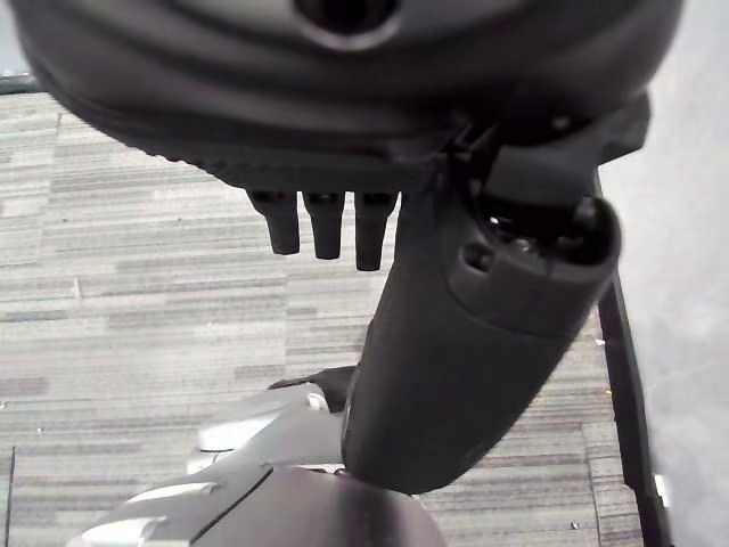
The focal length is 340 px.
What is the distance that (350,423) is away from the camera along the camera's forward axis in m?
0.097

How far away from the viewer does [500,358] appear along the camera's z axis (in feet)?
0.189

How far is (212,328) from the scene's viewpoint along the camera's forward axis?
2.069 feet

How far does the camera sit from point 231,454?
0.502 ft

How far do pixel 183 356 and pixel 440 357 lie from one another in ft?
2.179

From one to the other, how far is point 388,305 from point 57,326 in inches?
32.63

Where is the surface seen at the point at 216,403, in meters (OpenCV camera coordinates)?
(-0.258, 0.206, 0.602)

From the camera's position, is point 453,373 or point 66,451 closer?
point 453,373

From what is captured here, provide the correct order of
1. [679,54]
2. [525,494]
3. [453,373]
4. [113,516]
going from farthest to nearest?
[525,494] > [679,54] > [113,516] > [453,373]

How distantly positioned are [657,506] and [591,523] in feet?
0.336

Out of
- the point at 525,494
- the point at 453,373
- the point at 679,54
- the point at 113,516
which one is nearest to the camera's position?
the point at 453,373

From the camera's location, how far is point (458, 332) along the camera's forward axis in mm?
58

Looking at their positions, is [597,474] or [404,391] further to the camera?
[597,474]

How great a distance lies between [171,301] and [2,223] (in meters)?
0.438

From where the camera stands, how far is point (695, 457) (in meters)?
0.465

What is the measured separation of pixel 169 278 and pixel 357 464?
0.672m

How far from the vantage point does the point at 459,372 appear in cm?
6.2

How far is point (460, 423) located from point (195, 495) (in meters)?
0.094

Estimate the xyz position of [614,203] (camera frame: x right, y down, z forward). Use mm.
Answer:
(425, -141, 583)

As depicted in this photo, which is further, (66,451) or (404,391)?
(66,451)

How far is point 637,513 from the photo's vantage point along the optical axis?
55.8 cm

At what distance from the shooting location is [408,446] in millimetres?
79

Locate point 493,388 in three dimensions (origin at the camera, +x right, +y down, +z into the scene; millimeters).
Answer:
(23, 18, 61)
